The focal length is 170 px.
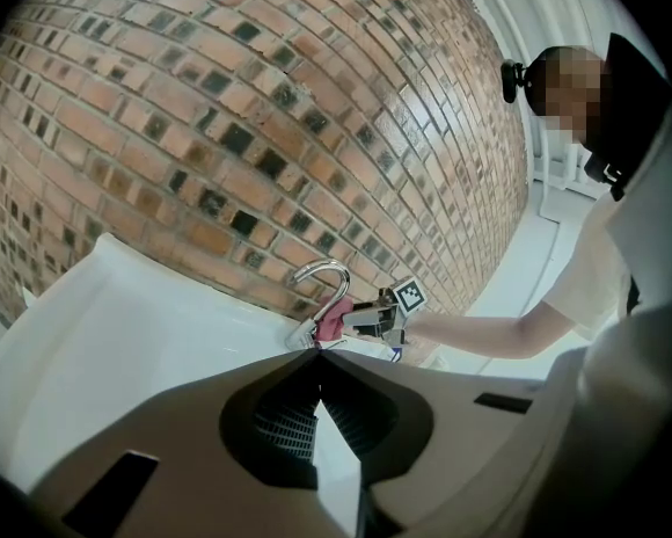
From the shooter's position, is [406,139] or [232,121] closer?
[232,121]

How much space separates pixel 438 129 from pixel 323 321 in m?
0.631

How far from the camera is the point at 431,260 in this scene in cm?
65.1

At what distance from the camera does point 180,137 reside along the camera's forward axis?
185mm

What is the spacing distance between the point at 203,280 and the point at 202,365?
18.2 cm

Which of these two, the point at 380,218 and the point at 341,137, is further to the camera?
the point at 380,218

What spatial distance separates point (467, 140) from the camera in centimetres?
45.8

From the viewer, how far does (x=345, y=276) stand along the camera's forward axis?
1.221 feet

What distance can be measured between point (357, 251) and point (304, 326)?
0.241m

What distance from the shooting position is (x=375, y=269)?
1.744ft

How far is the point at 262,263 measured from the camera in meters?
0.368

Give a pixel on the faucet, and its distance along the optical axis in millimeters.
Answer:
(344, 281), 383 millimeters

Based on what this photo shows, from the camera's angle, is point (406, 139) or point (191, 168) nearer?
point (191, 168)

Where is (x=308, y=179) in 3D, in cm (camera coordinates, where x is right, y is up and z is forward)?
(-5.4, 18.2, 32.4)

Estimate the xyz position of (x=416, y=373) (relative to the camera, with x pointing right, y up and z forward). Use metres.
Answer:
(0.038, -0.049, 0.071)

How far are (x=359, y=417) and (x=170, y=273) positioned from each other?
0.415 metres

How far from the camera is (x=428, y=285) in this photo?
735 millimetres

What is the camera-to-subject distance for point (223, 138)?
221 millimetres
